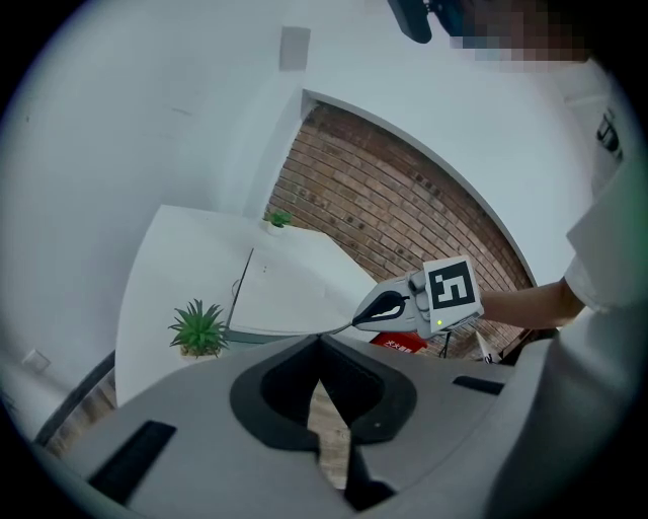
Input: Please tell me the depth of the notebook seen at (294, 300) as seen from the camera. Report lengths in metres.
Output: 0.337 m from the camera.
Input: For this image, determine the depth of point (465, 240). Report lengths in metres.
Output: The depth is 0.783 m.
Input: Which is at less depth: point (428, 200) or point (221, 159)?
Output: It looks like point (221, 159) is nearer.
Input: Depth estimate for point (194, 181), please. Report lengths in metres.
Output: Roughly 0.504 m from the viewpoint.
